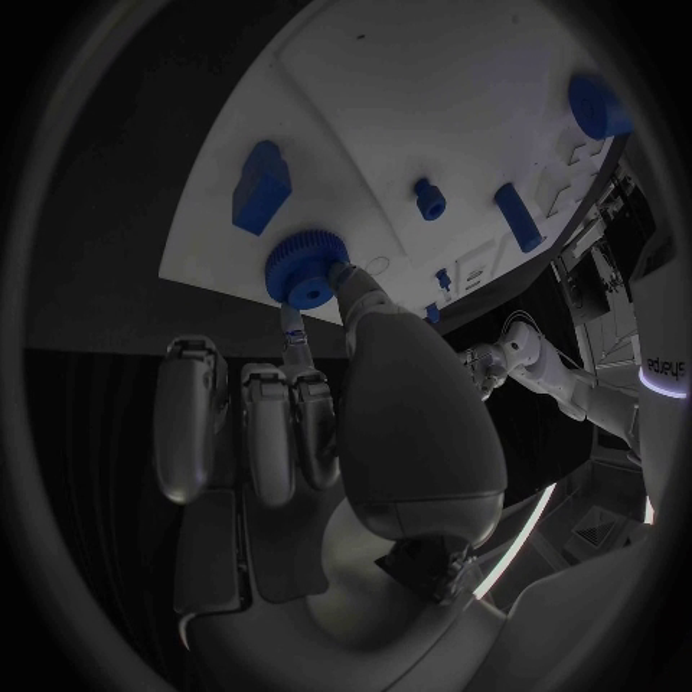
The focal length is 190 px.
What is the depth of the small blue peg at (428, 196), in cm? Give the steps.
Real size ≈ 1.8 cm
Edges: (419, 179), (438, 216)
Apparent size = √((438 − 419)² + (216 − 179)²) = 42 px
Distance = focal length × real size / apparent size = 190 × 1.8 / 42 = 8.1 cm
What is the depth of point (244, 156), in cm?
5.9
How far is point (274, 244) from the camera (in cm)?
10.8
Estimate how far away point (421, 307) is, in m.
0.303
